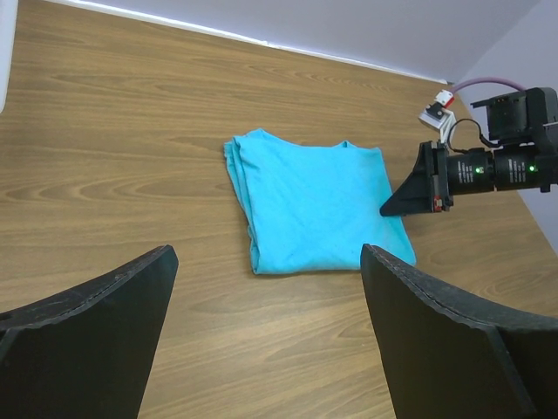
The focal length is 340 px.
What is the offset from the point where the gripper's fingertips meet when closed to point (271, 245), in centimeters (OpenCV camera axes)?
(-0.6, 2.0, 24.9)

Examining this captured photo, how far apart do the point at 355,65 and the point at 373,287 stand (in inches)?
27.51

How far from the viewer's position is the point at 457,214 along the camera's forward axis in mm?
622

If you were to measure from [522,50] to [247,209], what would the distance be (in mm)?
771

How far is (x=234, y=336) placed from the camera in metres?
0.357

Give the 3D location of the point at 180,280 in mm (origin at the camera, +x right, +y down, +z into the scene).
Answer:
(-107, 70, 361)

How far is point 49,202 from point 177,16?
385 mm

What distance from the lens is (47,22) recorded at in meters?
0.453

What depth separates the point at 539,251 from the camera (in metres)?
0.673

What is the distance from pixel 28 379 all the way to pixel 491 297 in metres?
0.632

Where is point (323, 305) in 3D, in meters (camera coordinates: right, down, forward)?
(0.051, 0.111, 0.417)

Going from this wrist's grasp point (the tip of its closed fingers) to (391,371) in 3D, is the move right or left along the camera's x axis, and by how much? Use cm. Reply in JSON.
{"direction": "right", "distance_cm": 4.3}

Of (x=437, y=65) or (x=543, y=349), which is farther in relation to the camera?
(x=437, y=65)

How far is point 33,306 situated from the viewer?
0.084m

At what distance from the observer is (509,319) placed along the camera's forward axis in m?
0.067

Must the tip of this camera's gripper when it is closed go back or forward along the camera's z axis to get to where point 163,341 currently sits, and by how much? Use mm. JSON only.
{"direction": "forward", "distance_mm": 178}

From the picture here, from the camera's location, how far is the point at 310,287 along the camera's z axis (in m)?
0.422

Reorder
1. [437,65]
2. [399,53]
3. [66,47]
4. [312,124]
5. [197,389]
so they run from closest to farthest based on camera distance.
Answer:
[197,389] → [66,47] → [312,124] → [399,53] → [437,65]

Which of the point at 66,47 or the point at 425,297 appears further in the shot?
the point at 66,47

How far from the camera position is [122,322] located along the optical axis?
0.101 meters

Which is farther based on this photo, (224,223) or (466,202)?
(466,202)

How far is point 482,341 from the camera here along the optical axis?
2.43 inches

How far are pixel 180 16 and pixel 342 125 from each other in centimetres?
32.5

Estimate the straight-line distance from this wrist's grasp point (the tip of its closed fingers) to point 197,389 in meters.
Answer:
0.237

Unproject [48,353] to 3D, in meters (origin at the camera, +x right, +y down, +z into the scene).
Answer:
(-0.048, 0.028, 0.069)

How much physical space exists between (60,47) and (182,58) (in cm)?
16.1

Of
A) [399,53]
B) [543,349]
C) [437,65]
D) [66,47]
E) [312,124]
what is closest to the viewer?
[543,349]
